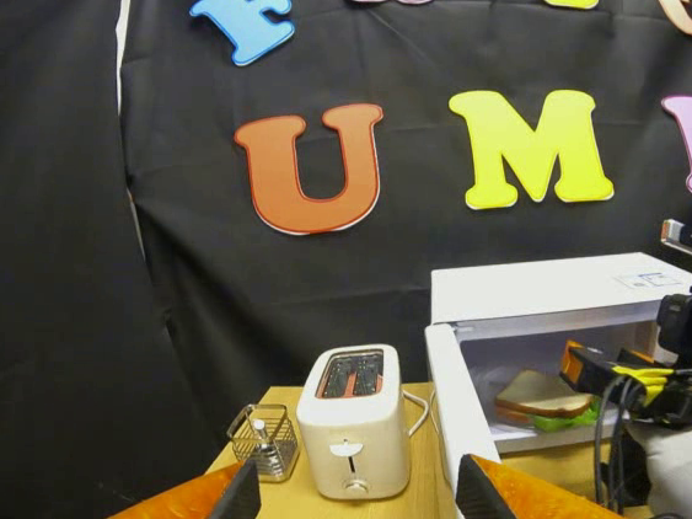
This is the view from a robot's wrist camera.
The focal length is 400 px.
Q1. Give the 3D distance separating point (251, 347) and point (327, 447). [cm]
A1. Roughly 46.8 cm in a straight line.

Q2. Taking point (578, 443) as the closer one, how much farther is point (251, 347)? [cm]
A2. Point (251, 347) is farther by 40.7 cm.

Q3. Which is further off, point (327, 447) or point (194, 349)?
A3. It's point (194, 349).

